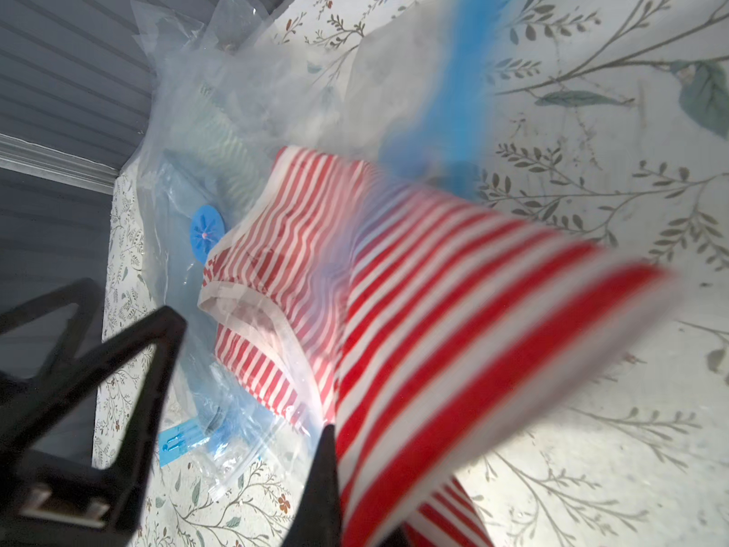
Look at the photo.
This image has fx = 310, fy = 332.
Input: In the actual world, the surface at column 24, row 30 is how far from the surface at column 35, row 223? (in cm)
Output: 37.8
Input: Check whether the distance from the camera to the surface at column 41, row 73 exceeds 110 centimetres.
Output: No
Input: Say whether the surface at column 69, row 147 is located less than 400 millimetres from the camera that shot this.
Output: No
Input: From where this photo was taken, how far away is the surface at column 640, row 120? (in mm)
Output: 154
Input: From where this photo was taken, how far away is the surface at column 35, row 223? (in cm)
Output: 58.8
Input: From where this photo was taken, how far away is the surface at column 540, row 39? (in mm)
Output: 183
